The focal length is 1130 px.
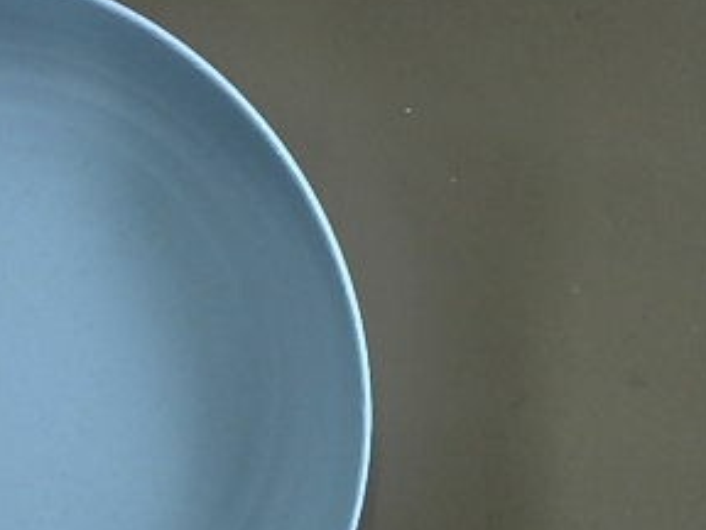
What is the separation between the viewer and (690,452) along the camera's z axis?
303 mm

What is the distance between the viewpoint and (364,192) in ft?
1.015

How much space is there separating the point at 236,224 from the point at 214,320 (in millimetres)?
28

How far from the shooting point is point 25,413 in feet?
1.098

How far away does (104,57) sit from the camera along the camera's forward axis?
303 mm

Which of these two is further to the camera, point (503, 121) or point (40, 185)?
point (40, 185)

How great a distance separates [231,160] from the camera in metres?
0.303

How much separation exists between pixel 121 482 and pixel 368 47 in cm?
14.1

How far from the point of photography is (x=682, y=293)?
29.6 centimetres

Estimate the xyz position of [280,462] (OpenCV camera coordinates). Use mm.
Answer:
(-19, 54, 317)

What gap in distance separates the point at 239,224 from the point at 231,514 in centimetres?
8.1

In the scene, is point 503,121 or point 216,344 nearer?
point 503,121

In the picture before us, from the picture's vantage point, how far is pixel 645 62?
288mm

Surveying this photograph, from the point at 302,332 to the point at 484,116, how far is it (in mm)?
76

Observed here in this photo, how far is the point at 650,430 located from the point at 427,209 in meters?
0.085

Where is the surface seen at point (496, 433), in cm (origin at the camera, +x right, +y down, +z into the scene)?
(3.9, 4.6, 31.3)

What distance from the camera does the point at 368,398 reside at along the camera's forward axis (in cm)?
30.0

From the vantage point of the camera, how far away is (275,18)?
0.306 m

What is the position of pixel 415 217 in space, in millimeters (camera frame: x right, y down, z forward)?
(17, -13, 307)

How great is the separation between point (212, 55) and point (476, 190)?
0.081 meters
